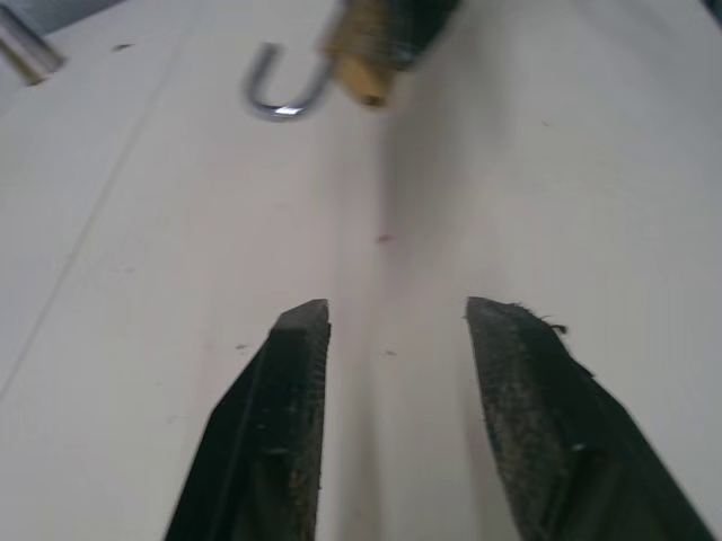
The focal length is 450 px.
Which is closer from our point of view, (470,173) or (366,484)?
(366,484)

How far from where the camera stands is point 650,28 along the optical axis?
8.03 inches

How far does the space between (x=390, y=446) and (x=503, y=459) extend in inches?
2.99

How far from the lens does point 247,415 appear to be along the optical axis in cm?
6.5

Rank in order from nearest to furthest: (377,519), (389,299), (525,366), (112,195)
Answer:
(525,366), (377,519), (389,299), (112,195)

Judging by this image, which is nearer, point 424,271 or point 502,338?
point 502,338

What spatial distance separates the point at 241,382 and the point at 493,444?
0.049 metres

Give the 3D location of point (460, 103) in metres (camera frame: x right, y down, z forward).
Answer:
(0.049, -0.085, 0.222)

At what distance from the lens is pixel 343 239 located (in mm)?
207

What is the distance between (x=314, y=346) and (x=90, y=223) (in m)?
0.282

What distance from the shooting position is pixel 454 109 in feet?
0.726

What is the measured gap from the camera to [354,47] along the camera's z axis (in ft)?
0.364

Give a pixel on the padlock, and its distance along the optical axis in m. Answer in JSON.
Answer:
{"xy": [361, 58], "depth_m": 0.111}

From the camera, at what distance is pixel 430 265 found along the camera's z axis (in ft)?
0.598

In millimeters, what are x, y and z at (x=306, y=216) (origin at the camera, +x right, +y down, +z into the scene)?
(-28, -27, 222)

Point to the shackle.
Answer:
(284,112)

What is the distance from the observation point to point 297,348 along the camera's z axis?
0.249 feet

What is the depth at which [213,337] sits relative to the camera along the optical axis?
0.205 metres

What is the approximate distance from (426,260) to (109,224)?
0.219 meters
